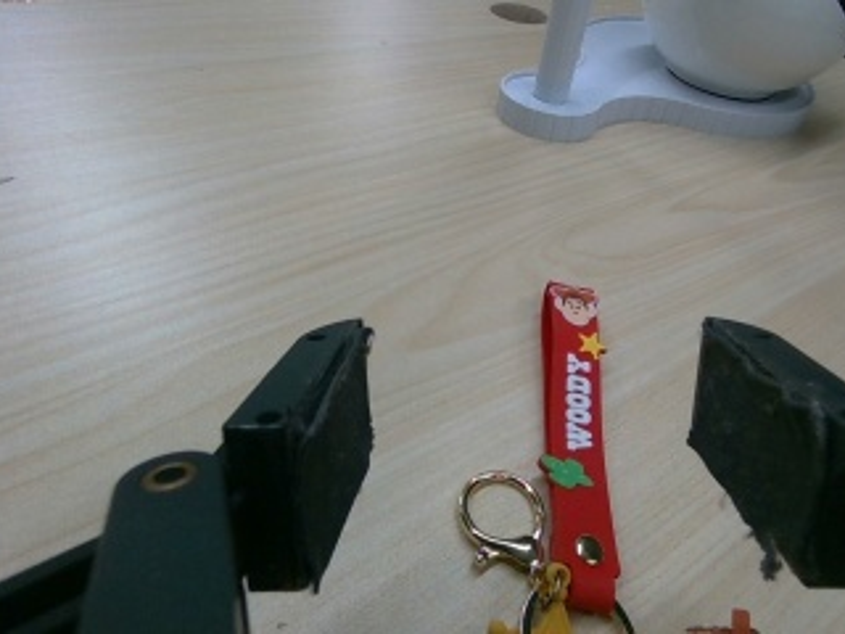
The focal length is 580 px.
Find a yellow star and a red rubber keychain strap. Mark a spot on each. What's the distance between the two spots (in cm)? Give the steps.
Yellow star: pixel (592, 344), depth ≈ 18.8 cm
Red rubber keychain strap: pixel (584, 540), depth ≈ 14.4 cm
Difference across the image ≈ 4.8 cm
Depth difference = 18.8 − 14.4 = 4.4 cm
Total distance = √(difference across the image² + depth difference²) = √(4.8² + 4.4²) = 6.5 cm
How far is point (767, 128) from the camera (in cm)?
35.2
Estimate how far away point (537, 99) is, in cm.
31.1
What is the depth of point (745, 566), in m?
0.154
